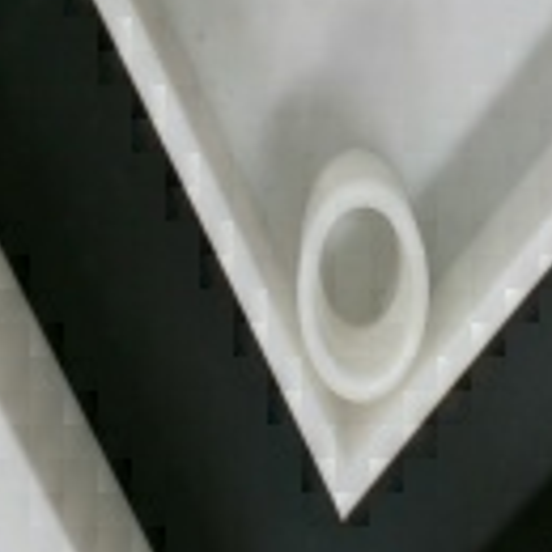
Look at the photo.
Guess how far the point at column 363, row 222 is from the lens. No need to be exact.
~7 in
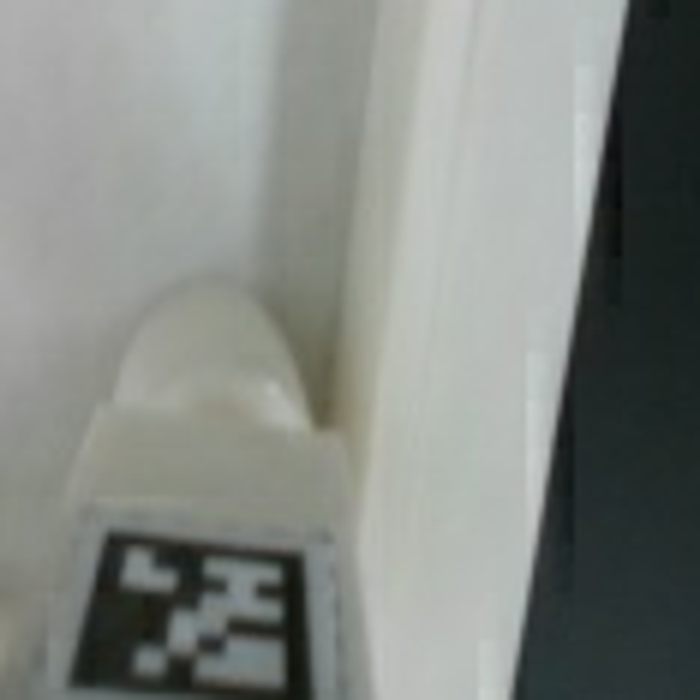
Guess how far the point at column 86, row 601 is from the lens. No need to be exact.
~3 in
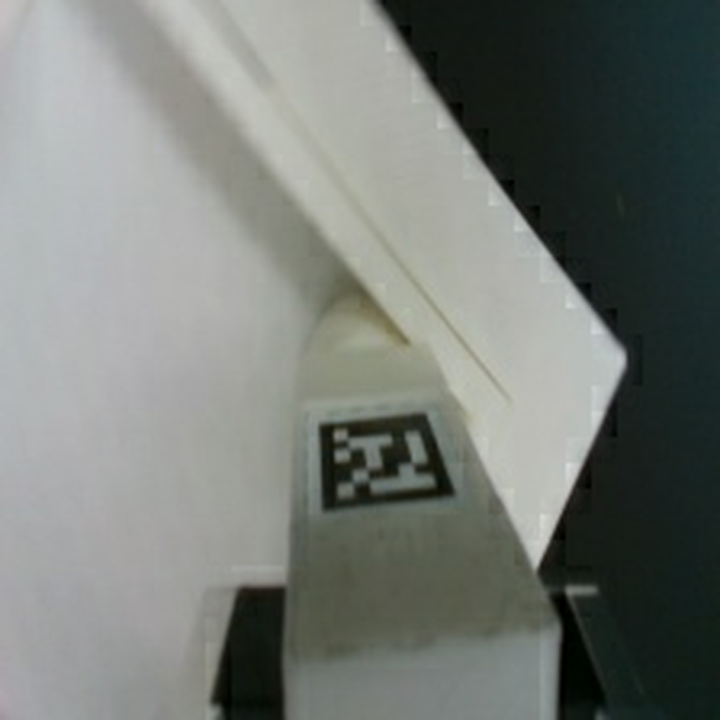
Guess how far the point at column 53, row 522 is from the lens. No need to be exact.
~6 in
